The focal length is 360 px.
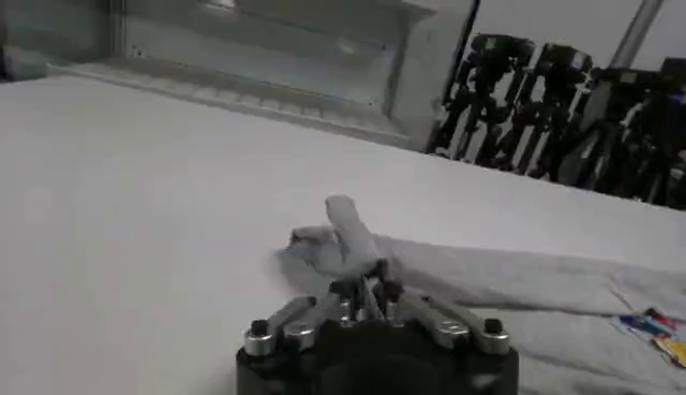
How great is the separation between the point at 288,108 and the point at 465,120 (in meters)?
0.589

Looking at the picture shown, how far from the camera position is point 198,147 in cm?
41.6

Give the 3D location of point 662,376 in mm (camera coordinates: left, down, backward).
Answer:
(-207, 113, -229)

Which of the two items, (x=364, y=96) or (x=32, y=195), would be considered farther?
(x=364, y=96)

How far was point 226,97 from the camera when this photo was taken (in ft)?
3.218

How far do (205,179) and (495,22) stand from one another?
155.8 cm

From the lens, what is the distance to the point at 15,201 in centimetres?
24.3

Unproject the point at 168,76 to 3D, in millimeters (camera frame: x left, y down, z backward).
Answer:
(509, -364, -1021)

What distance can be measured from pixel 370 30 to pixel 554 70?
2.077ft

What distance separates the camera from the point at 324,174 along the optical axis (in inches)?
16.95

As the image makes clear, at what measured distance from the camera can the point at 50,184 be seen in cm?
27.3

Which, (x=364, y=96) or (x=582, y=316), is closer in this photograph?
(x=582, y=316)

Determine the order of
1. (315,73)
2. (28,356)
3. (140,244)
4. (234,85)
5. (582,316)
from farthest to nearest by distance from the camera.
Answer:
1. (315,73)
2. (234,85)
3. (582,316)
4. (140,244)
5. (28,356)

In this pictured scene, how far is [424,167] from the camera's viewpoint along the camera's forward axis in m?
0.557

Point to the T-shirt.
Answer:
(515, 282)

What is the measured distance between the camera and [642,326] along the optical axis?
0.906ft

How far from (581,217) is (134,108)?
2.164 ft

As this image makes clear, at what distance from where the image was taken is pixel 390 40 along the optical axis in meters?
1.233
